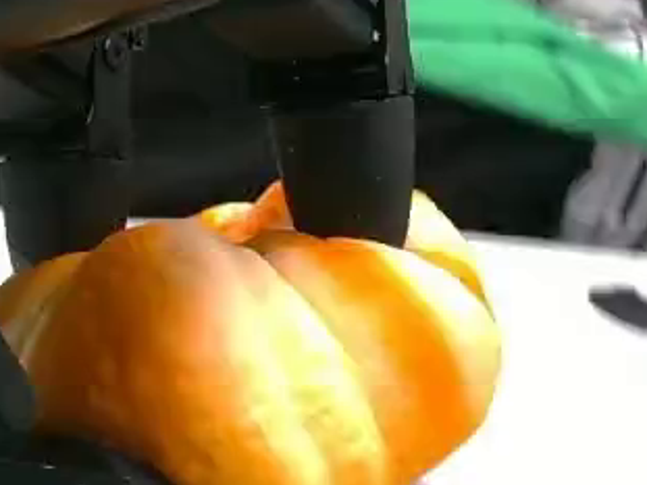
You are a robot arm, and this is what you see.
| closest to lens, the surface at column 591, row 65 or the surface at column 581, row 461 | surface at column 581, row 461 |
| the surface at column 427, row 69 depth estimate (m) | 0.685 |
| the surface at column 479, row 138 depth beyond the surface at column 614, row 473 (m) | 0.357 |
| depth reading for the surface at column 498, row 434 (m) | 0.371 |
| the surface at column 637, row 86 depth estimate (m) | 0.714 |
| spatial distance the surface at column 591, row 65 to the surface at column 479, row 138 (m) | 0.120 |
